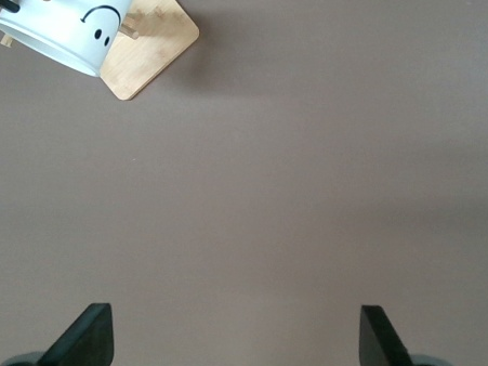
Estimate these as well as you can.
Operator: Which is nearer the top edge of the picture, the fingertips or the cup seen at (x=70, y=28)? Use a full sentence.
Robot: The cup seen at (x=70, y=28) is closer to the top edge than the fingertips.
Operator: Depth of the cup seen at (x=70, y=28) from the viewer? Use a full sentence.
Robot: Seen from the camera, the cup seen at (x=70, y=28) lies at a depth of 13.2 in.
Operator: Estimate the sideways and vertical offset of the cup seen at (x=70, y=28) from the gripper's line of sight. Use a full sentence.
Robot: For a straight-on approach to the cup seen at (x=70, y=28), shift the end effector 5.7 in left and 6.3 in up.
